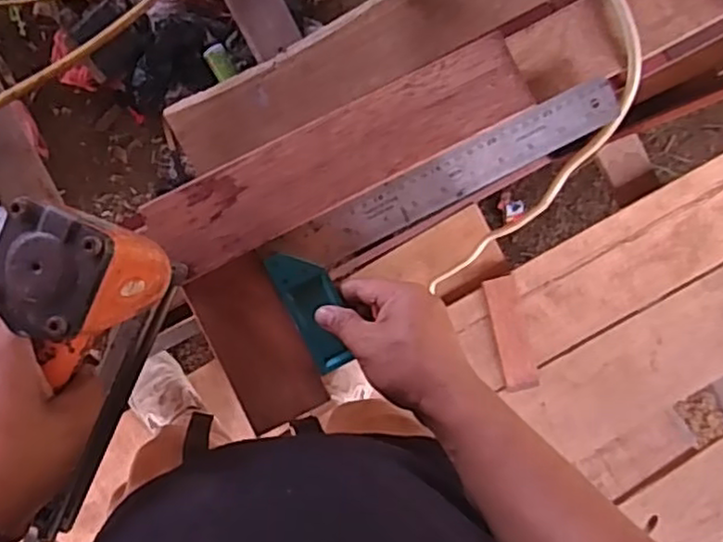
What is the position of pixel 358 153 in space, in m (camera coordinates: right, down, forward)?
(-0.004, -0.088, 0.508)

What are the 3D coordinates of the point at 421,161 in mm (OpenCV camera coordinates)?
(43, -82, 514)

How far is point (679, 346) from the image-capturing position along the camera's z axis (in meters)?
1.342

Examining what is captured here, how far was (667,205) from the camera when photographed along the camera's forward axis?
1.336 metres

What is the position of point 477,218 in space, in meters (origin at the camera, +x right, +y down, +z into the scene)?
(0.216, -0.100, 1.303)

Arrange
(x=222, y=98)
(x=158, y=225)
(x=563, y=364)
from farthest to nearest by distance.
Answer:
(x=563, y=364), (x=222, y=98), (x=158, y=225)

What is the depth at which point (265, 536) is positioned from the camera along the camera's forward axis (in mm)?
277

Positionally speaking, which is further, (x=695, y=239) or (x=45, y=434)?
(x=695, y=239)

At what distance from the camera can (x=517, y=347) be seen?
4.240 feet

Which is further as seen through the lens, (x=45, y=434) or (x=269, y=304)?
(x=269, y=304)

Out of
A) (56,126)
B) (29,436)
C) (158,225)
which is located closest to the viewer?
(29,436)

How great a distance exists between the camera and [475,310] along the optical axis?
4.211 feet

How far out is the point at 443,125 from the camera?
1.697ft

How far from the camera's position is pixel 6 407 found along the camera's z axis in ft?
1.020

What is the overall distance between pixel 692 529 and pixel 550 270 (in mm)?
574

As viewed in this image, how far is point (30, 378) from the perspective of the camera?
0.325 meters

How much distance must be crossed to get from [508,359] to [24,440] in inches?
42.18

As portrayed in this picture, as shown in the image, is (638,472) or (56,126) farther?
(56,126)

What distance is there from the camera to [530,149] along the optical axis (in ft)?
1.754

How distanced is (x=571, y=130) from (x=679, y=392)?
3.221ft

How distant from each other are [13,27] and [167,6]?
0.440 metres

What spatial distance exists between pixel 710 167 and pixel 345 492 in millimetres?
1276

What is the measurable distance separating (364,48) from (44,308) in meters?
0.938
